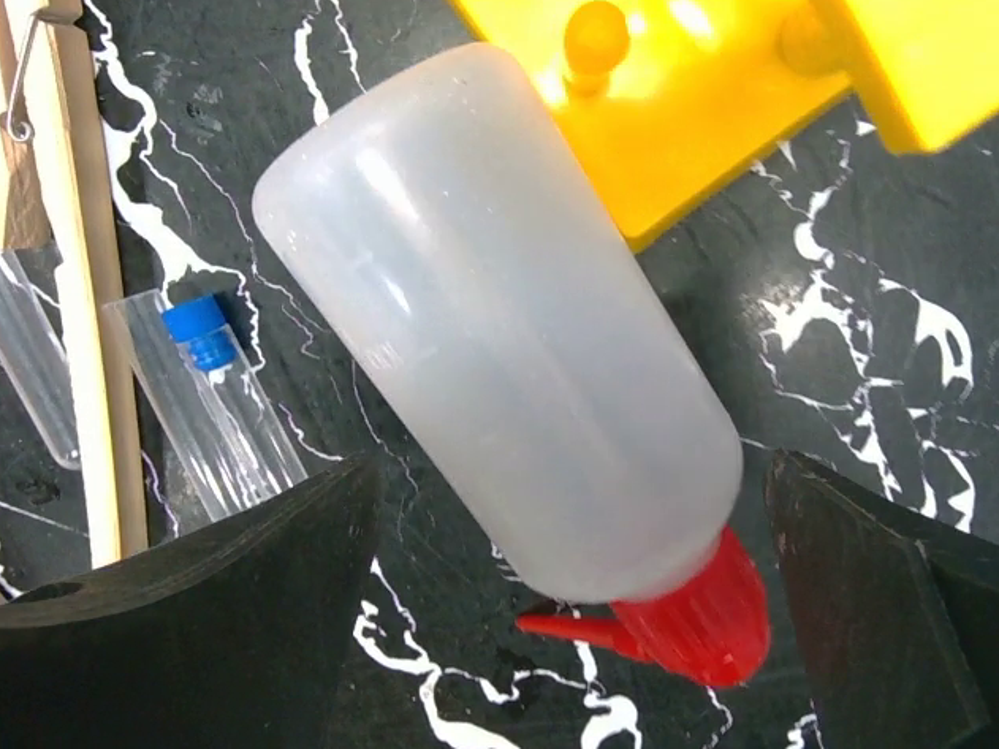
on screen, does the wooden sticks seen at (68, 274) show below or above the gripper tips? above
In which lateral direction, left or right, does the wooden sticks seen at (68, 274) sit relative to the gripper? left
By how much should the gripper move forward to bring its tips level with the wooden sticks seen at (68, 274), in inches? 1.5 in
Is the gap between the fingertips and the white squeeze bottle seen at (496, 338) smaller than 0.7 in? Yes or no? no
